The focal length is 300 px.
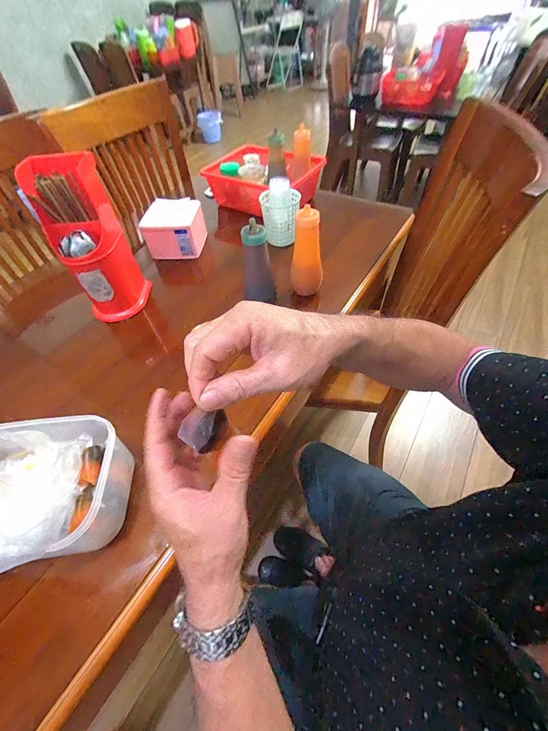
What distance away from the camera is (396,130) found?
81.83 inches

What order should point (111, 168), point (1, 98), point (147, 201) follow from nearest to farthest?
1. point (111, 168)
2. point (147, 201)
3. point (1, 98)

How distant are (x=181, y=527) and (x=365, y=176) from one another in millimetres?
2743

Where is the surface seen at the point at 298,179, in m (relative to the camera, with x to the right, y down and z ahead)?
(0.071, -0.540, 0.882)

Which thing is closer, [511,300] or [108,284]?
[108,284]

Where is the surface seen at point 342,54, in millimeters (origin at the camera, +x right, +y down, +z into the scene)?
(357, -1628, 1596)

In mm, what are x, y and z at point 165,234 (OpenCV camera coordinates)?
(-258, -312, 725)

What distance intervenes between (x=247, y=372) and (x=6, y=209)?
1.006 metres

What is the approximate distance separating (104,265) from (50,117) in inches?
20.03

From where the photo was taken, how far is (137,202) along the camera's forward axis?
100.7cm

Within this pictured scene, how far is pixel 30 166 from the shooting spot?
1.631 ft

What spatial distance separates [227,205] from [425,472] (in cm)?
113.6

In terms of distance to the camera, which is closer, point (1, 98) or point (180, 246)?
point (180, 246)

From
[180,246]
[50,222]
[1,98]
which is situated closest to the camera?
[50,222]

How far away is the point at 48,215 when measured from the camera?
0.536 metres

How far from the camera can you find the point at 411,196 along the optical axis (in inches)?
86.97

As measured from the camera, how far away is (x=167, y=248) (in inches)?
29.82

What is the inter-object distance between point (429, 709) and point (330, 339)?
239 mm

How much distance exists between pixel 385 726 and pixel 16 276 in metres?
1.206

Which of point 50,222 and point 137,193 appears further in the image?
point 137,193

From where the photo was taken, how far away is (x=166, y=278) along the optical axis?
0.852m

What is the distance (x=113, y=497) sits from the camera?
405 millimetres

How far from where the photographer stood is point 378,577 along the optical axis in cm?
30.8
